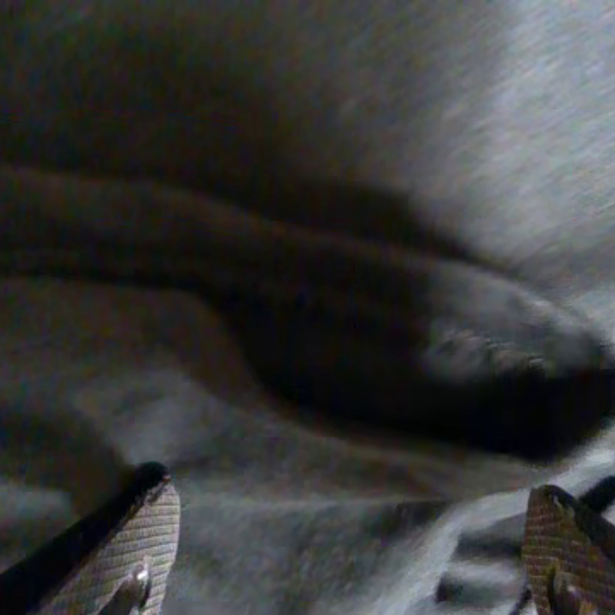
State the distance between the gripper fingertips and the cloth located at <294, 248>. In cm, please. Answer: about 5 cm
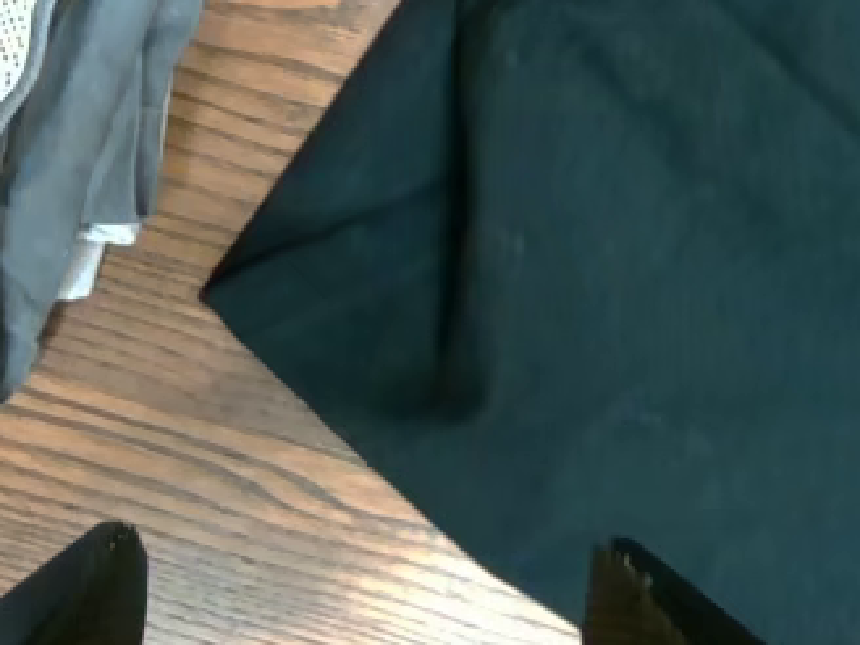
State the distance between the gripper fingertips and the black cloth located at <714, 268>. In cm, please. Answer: about 16 cm
